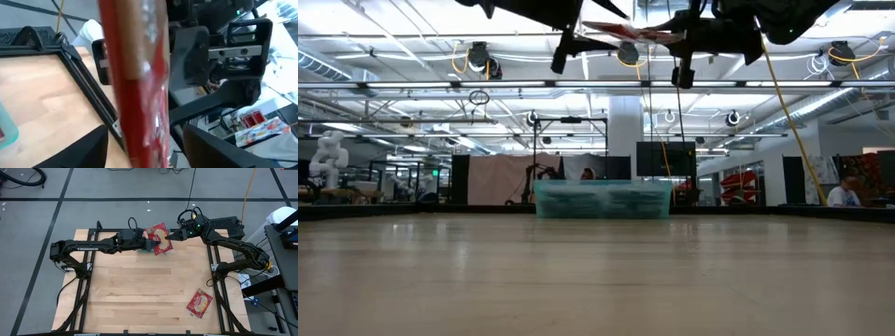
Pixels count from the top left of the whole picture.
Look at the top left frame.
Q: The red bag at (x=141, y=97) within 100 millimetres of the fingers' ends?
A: yes
